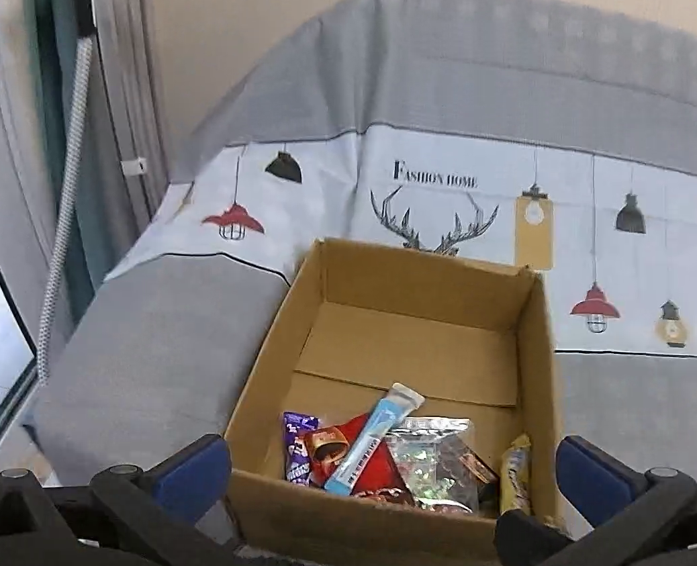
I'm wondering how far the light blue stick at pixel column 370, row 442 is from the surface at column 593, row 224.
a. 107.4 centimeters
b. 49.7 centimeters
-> b
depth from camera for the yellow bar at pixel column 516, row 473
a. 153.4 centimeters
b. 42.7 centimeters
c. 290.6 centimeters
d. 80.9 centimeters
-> b
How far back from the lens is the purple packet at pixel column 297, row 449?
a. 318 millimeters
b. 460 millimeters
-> b
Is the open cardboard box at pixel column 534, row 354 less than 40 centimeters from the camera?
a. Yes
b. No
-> b
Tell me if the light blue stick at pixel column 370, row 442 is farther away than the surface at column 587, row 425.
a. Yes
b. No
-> b
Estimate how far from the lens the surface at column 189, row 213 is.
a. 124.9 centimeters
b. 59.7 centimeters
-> b
